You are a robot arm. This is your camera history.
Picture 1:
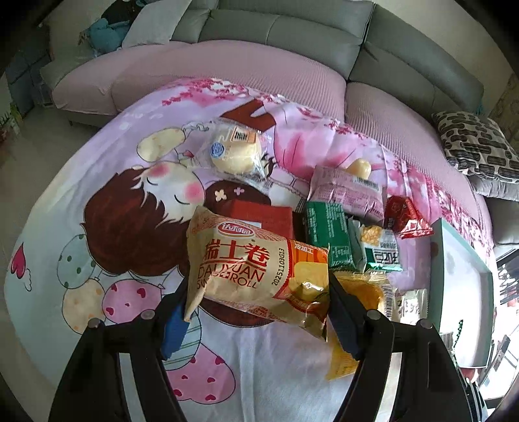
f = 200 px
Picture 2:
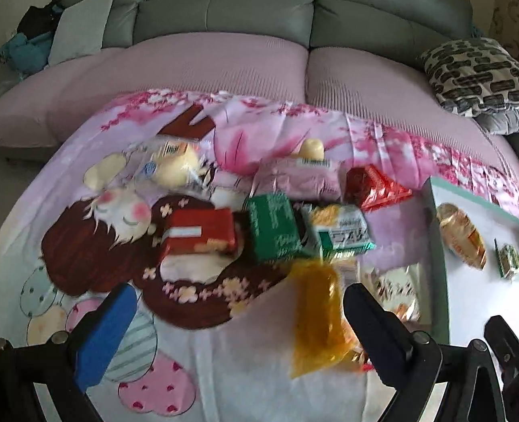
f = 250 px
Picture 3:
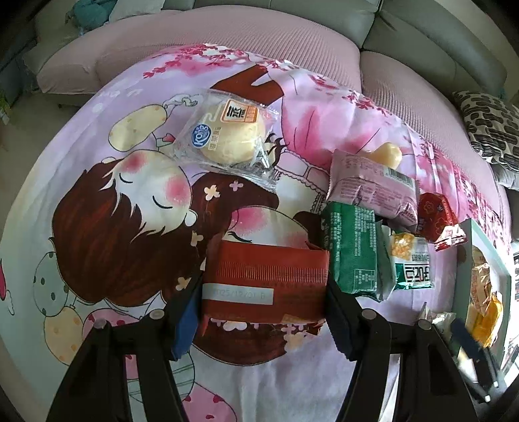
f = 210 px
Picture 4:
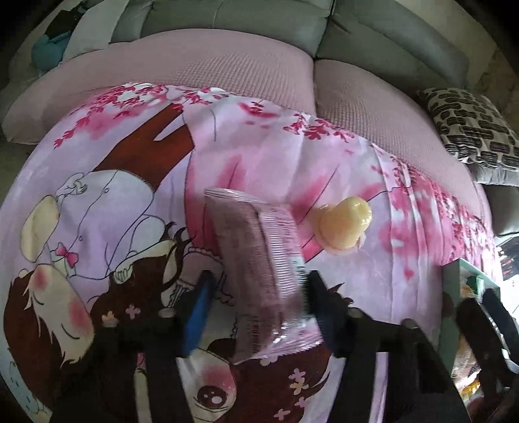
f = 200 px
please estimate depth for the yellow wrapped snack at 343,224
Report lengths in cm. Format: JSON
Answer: {"result_cm": 13.4}
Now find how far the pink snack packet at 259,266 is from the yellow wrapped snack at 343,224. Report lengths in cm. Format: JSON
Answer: {"result_cm": 7.3}
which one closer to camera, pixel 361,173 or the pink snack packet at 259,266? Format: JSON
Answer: {"result": "pink snack packet at 259,266"}
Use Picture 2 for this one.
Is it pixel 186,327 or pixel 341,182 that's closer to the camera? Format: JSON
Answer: {"result": "pixel 186,327"}
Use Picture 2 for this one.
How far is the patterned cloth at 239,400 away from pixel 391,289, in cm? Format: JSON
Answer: {"result_cm": 16.3}
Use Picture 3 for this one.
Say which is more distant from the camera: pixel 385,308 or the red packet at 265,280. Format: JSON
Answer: {"result": "pixel 385,308"}
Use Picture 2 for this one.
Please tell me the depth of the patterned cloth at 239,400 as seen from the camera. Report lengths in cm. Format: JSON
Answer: {"result_cm": 15.3}
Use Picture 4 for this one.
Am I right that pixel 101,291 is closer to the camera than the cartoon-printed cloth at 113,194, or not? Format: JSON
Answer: {"result": true}
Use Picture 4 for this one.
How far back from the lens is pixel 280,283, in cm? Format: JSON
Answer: {"result_cm": 9.8}
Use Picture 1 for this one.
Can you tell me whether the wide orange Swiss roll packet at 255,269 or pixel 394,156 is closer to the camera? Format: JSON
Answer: {"result": "wide orange Swiss roll packet at 255,269"}
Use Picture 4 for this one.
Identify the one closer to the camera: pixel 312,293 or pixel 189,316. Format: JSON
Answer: {"result": "pixel 189,316"}
